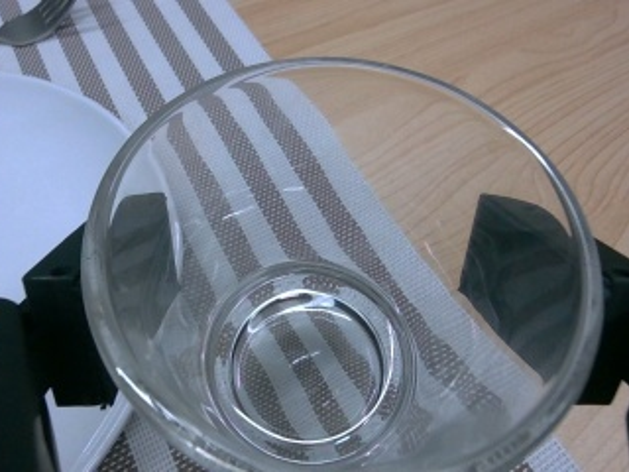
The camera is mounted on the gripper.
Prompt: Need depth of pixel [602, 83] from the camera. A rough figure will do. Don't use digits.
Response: Twenty-four centimetres.

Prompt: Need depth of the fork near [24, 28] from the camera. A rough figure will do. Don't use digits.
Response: Twenty-two centimetres.

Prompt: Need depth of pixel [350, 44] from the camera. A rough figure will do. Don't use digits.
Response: Twenty-four centimetres.

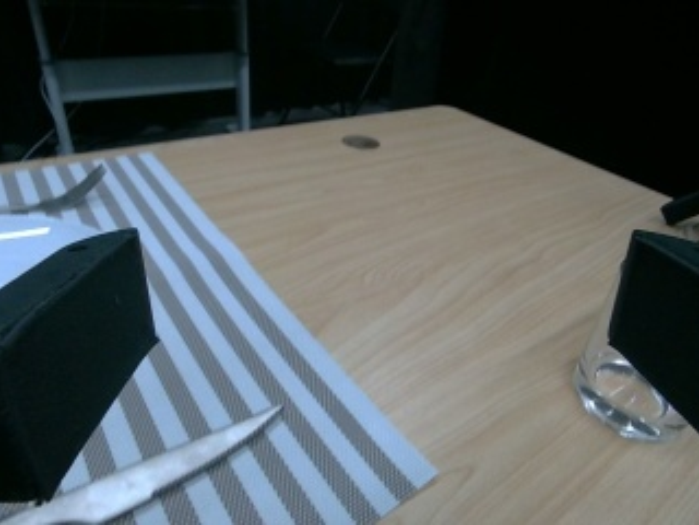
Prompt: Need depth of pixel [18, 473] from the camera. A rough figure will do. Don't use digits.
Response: Six centimetres.

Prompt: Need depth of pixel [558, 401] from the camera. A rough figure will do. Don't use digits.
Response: Twenty-nine centimetres.

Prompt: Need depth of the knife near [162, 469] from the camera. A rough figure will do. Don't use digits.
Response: Twenty-two centimetres.

